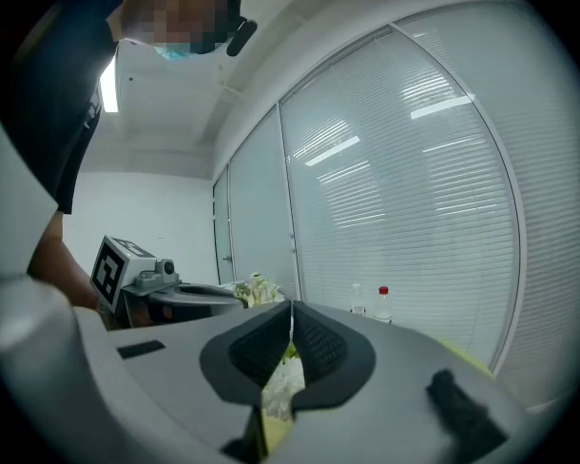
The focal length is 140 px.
<question>Estimate how far from the lens the spot at [181, 219] is. I need it in m. Answer in a sentence.</question>
<answer>I'd estimate 2.197 m.</answer>
<question>So how far away from us is the spot at [410, 247] in this picture? I need it in m. Answer in a sentence.</question>
<answer>I'd say 0.477 m.</answer>
<question>the depth at the spot at [210, 152]? I need it in m. Tell me briefly.</question>
<answer>Somewhere near 2.647 m.</answer>
